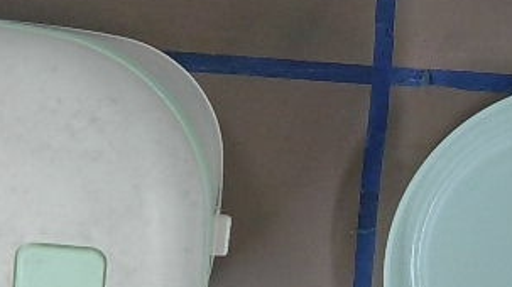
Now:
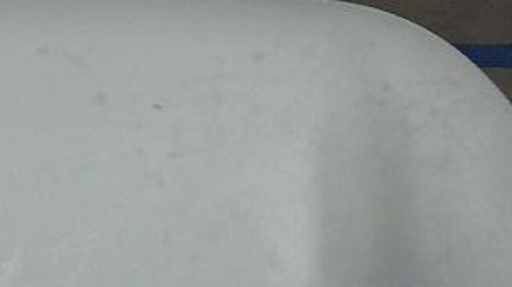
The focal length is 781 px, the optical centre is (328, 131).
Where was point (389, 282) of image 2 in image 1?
[55, 236]
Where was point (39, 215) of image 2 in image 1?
out of view
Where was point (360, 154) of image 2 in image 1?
[37, 146]
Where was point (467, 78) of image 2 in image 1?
[124, 97]
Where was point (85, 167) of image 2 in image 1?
out of view
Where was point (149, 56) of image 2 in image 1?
out of view
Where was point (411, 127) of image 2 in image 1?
[75, 129]
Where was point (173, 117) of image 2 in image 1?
out of view
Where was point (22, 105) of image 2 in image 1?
out of view
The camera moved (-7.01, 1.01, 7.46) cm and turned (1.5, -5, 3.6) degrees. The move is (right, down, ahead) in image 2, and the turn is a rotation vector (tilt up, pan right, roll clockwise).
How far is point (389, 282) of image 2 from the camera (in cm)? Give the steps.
In image 1: (55, 236)
Lens distortion: small
Without the rotation = (55, 236) rotated by (-1.5, 5, -3.6) degrees = (136, 268)
Parallax in x = 136 - 389 = -253 px
Pixels from centre = 136 - 328 = -192 px
Depth = (focal length * move right - pixels from centre * move ahead) / parallax = (781 * (-7.01) - (-192) * 7.46) / (-253) = (-5474.81 - (-1432.32)) / (-253) = -4042.49 / (-253) = 16.0 cm
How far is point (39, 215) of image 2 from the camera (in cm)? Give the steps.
In image 1: out of view, so can't triangulate
Depth: about 15.9 cm
